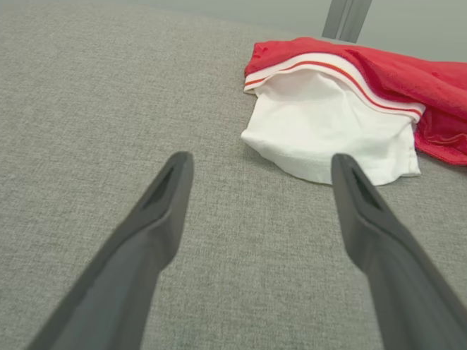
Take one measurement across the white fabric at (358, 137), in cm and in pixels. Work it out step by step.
Actual size ≈ 11.7 cm
Edges: (254, 110), (415, 152)
Size in pixels = √((415 − 254)² + (152 − 110)²) = 166 px
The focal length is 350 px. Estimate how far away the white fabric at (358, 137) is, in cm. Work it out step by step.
Distance = focal length × actual size ÷ size in pixels = 350 × 11.7 ÷ 166 = 24.7 cm
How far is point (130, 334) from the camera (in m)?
0.066
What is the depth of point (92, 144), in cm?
22.0
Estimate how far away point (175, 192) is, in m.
0.089
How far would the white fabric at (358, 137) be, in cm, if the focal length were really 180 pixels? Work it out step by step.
Distance = focal length × actual size ÷ size in pixels = 180 × 11.7 ÷ 166 = 12.7 cm
